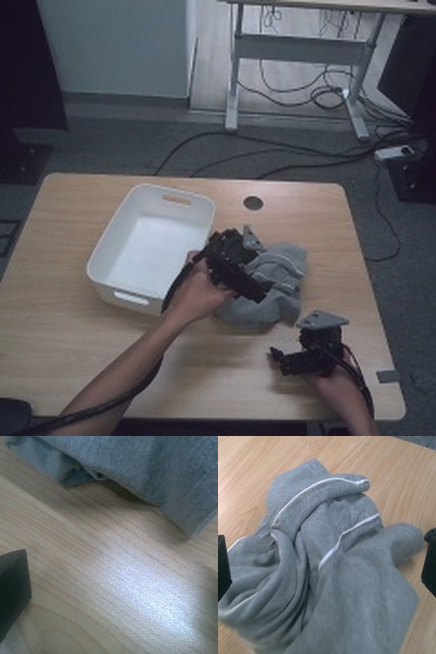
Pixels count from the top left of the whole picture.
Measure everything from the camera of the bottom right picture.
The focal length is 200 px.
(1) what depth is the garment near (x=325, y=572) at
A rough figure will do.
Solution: 6 in
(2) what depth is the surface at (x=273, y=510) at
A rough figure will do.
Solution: 8 in
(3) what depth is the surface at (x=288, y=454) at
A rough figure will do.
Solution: 12 in
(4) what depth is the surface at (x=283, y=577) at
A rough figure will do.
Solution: 6 in
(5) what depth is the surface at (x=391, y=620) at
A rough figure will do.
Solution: 6 in
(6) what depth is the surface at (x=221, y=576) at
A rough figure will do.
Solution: 3 in
